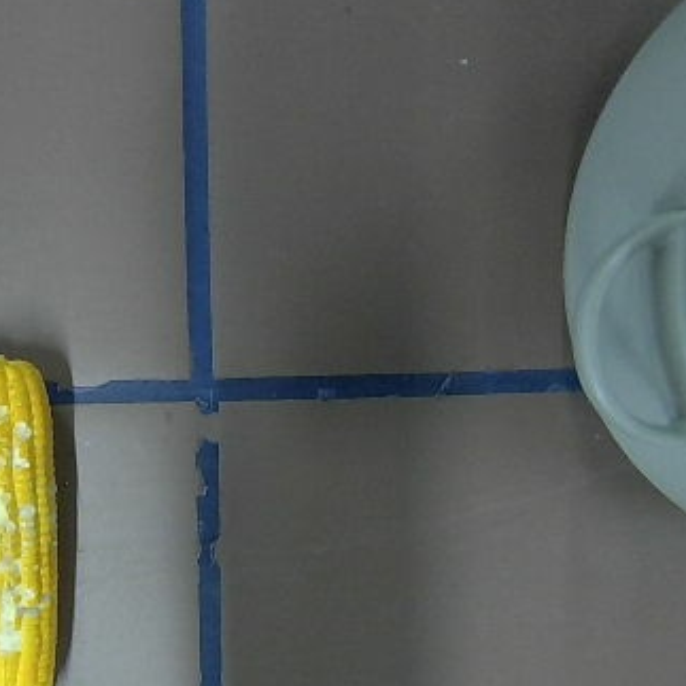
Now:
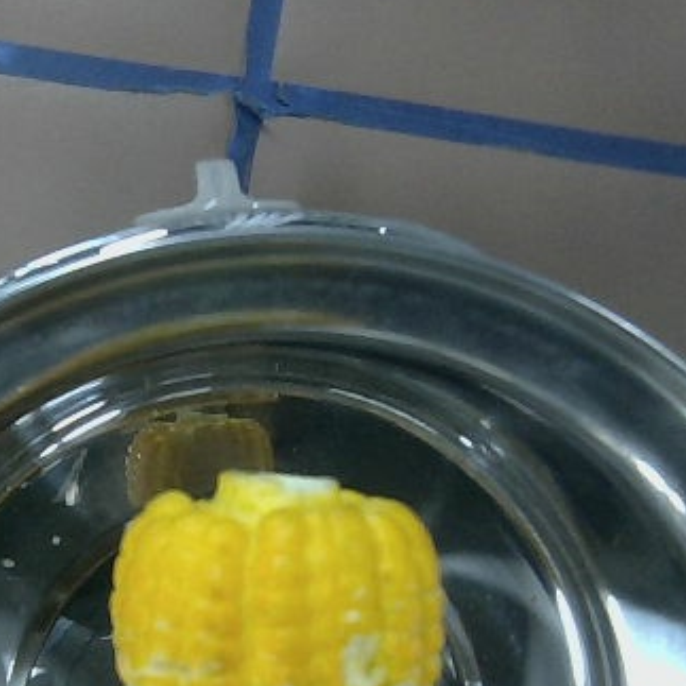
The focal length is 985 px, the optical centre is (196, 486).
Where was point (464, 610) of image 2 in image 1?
out of view
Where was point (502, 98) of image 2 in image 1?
out of view
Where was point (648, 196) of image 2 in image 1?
out of view
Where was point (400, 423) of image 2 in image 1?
out of view
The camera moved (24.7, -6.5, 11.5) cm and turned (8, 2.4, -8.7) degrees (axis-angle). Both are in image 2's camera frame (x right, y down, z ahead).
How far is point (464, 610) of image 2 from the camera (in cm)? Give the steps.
Same point in image 1: out of view, so can't triangulate
Depth ≈ 26.9 cm
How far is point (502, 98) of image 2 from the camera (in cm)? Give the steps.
Same point in image 1: out of view, so can't triangulate
Depth ≈ 31.1 cm
